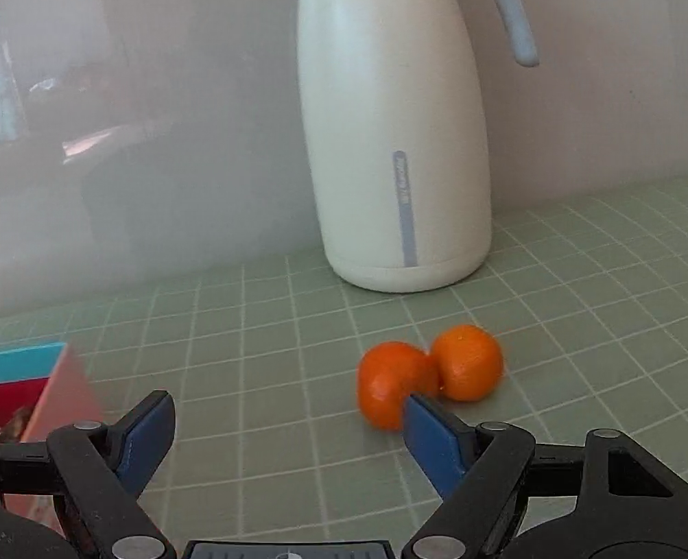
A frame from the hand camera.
[request] 6 inches — is the green gridded table seen at (633, 296) closer than that to the camera?
[reply] No
[request] As seen in the photo, which lies farther from the camera: the point at (221, 46) or the white jug seen at (394, 105)?
[reply] point at (221, 46)
[request] Judge whether the point at (165, 217) lies more than 11 inches away from the camera.
[reply] Yes
